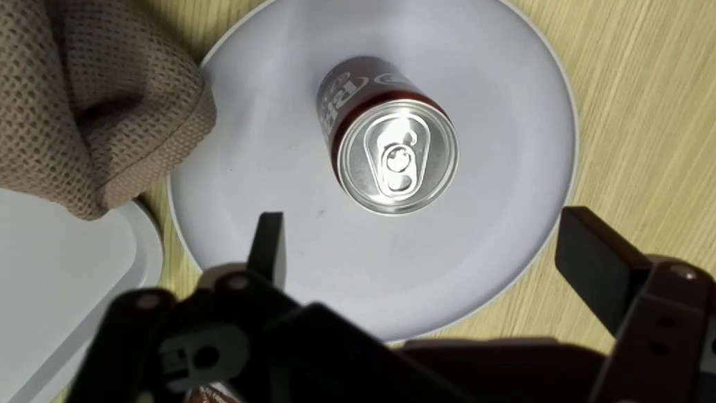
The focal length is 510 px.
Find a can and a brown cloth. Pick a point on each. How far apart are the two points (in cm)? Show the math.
Can: pixel (387, 130), depth ≈ 21.5 cm
Brown cloth: pixel (44, 100), depth ≈ 21.9 cm
Offset in the image plane ≈ 14.8 cm
Depth offset = 21.9 − 21.5 = 0.4 cm
Straight-line distance = √(offset in the image plane² + depth offset²) = √(14.8² + 0.4²) = 14.8 cm
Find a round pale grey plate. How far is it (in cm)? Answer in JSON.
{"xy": [406, 271], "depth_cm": 37.1}
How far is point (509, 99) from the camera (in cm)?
32.3
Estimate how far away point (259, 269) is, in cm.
12.3
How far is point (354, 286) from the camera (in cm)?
37.2
